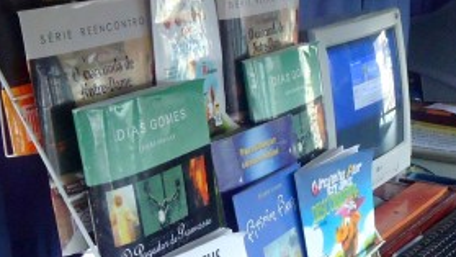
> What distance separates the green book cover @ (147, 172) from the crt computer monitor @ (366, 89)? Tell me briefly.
approx 2.0 ft
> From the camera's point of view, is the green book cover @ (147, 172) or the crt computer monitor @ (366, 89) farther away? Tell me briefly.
Looks like the crt computer monitor.
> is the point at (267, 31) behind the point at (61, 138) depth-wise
yep
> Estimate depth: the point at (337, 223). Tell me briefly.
6.1 ft or so.
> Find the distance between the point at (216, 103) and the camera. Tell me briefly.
About 5.7 ft from the camera.
